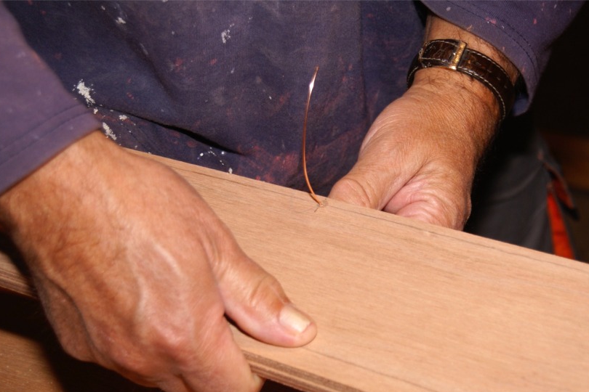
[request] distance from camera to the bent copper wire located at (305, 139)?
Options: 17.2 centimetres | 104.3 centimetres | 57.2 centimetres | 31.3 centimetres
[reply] 57.2 centimetres
